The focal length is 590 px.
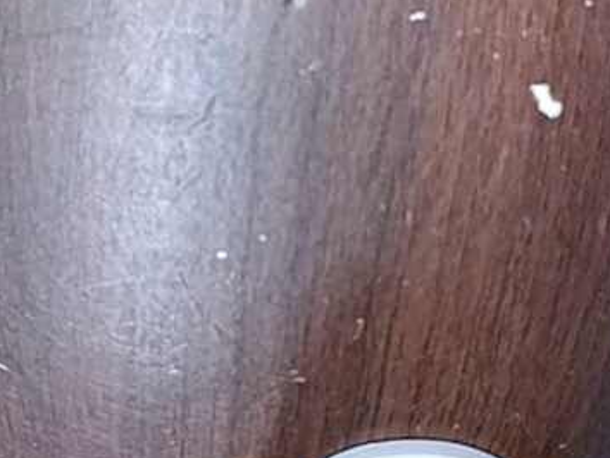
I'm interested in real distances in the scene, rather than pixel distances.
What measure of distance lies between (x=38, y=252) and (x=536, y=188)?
7.4 cm

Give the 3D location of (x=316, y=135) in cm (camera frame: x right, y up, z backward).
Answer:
(0.1, 1.2, -7.5)

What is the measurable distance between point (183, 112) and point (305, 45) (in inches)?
0.73

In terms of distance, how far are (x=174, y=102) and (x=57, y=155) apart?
0.068 ft

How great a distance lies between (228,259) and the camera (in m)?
0.081

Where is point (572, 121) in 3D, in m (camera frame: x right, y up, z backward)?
(0.034, 0.014, -0.069)

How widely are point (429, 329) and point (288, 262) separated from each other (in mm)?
22

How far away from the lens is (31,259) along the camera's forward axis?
0.087 metres

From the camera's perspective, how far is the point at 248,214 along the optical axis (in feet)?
0.259

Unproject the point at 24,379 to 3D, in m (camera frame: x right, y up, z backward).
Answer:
(-0.050, -0.026, -0.094)

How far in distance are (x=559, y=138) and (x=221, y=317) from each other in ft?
0.174

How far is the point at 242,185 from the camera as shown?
0.256ft

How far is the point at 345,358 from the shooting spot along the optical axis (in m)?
0.083

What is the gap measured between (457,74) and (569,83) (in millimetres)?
15

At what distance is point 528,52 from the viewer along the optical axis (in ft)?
0.221

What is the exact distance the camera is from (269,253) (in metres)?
0.080

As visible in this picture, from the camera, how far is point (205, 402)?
0.089m

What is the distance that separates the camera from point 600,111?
0.068 metres
